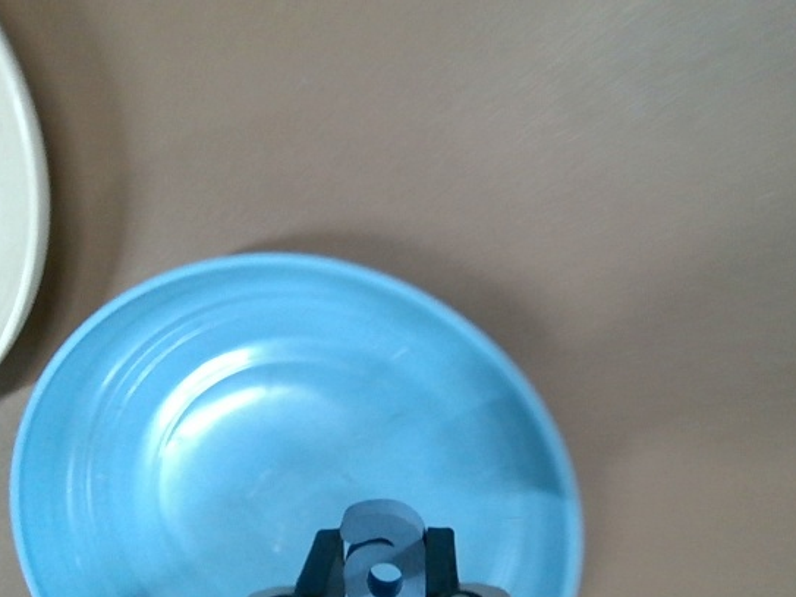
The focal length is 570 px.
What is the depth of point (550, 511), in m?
0.194
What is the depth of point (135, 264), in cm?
20.4
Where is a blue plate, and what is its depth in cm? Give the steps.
Location: (249, 395)
Endpoints: (12, 470), (550, 420)
Span in the image = √((550 - 12)² + (470 - 420)²) = 540 px
Real span ≈ 18.6 cm
Distance from the camera = focal length · real span / span in the image = 570 · 18.6 / 540 = 19.6 cm
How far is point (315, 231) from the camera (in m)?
0.197
